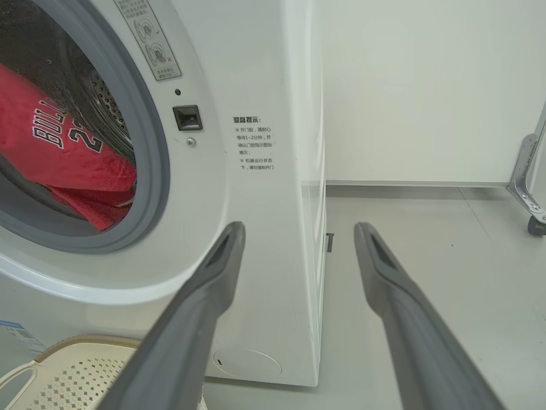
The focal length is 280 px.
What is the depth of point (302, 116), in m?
0.213
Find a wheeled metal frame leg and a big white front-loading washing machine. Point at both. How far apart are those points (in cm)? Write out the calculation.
Wheeled metal frame leg: at (517, 187), depth ~ 75.7 cm
Big white front-loading washing machine: at (64, 279), depth ~ 37.1 cm
Offset in the image plane ~ 94.9 cm
Depth offset = 75.7 - 37.1 = 38.6 cm
Total distance = sqrt(offset in the image plane**2 + depth offset**2) = sqrt(94.9**2 + 38.6**2) = 102.4 cm
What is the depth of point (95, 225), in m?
0.342
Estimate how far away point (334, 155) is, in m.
0.815
